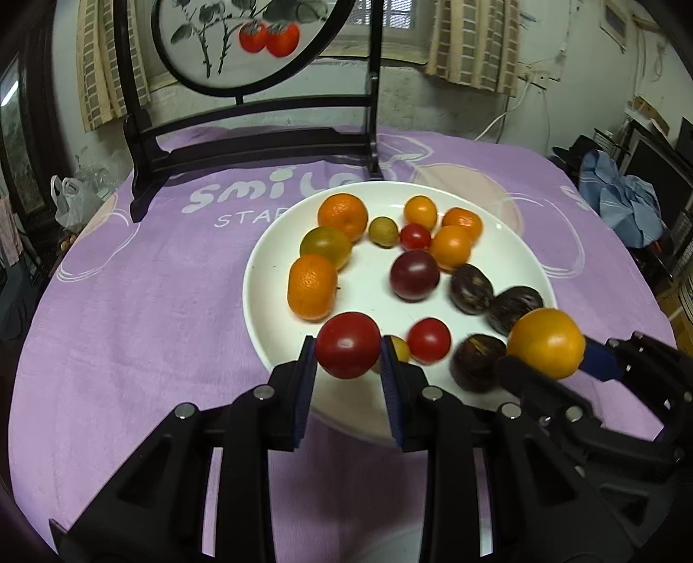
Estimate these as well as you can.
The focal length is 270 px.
Question: Is the width of the red tomato seen at [348, 344] over 0.5 inches? Yes or no?
Answer: yes

Question: Going from the dark wooden stand seen at [243, 147] to the dark plum seen at [415, 275], what are the camera-frame left/right, up/down and forward/back distances? (in inches) Use signs: + is right and down and forward.
Answer: +7.6, +7.0, -5.2

Question: Quick one: the dark plum seen at [415, 275] narrower than 3 inches? Yes or no?
Answer: yes

Question: Horizontal position check: is the red tomato seen at [348, 344] right or left of the dark wooden stand seen at [243, 147] in the image?
Answer: right

